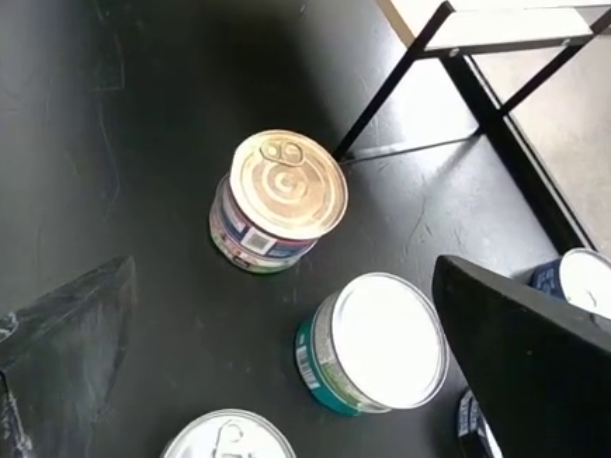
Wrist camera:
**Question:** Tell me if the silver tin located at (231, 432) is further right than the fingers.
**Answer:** no

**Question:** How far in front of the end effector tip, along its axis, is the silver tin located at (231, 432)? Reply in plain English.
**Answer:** 110 mm along the approach axis.

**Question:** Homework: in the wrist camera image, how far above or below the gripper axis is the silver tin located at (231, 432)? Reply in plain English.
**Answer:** Jog 167 mm down.

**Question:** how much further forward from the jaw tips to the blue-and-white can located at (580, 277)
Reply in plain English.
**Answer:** 263 mm more.

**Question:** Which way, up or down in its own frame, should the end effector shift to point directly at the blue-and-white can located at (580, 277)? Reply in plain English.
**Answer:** Shift down.

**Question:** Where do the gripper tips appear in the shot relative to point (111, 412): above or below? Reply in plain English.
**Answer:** The gripper tips appear above point (111, 412) in the shot.

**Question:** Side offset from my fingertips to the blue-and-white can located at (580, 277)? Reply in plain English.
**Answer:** Probably 283 mm to the right.

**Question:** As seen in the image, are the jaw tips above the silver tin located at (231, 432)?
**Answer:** Yes.

